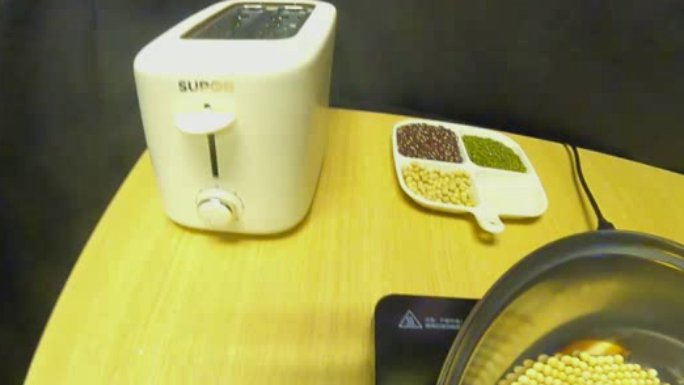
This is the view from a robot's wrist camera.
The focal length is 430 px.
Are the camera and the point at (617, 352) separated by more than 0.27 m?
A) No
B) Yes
A)
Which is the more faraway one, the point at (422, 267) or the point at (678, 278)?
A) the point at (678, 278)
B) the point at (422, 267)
B)
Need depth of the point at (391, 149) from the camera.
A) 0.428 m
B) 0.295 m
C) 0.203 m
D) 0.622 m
A)
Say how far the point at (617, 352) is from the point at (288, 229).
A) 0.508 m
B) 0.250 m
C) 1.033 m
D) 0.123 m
B)
